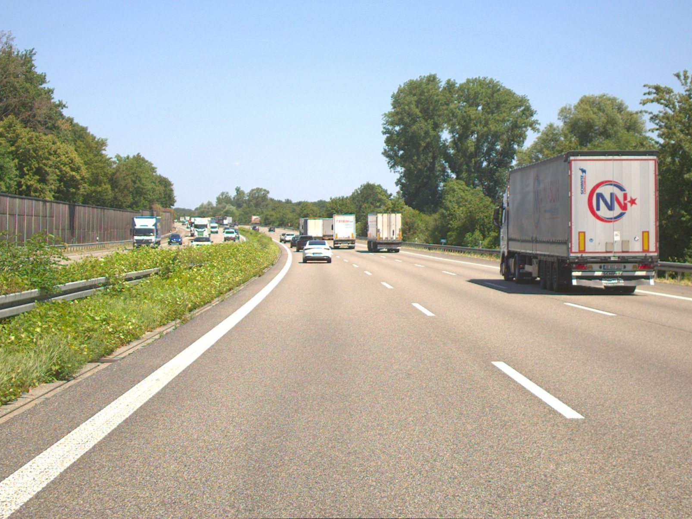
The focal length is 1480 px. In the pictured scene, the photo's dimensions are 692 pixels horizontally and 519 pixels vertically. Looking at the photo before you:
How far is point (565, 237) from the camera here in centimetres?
4501

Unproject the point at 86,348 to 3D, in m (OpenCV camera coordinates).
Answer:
(-2.92, 1.00, 16.72)

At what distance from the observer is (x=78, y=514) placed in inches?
327

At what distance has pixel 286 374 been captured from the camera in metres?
17.0

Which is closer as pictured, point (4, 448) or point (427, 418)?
point (4, 448)

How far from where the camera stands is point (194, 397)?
14.6 metres

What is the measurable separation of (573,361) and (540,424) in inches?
263

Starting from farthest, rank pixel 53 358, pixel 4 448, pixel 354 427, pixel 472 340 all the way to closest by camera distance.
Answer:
pixel 472 340, pixel 53 358, pixel 354 427, pixel 4 448

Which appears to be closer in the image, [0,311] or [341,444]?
[341,444]

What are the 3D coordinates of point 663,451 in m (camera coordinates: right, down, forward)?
(2.35, 1.41, 10.95)

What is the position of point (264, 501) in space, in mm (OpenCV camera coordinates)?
(-487, 1440, 8904)

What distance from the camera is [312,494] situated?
899 centimetres

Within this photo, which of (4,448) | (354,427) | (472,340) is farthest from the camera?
(472,340)

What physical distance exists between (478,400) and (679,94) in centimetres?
5662

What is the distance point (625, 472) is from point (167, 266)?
27412 millimetres

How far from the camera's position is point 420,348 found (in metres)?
21.4

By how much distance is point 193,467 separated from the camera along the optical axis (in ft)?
33.1

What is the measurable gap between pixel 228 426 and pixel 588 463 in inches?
132

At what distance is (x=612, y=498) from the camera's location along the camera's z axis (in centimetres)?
902

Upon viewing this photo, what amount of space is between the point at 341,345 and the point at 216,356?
2.72 meters

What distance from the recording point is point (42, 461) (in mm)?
10383

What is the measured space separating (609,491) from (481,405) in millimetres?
4972

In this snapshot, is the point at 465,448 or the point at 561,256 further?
the point at 561,256
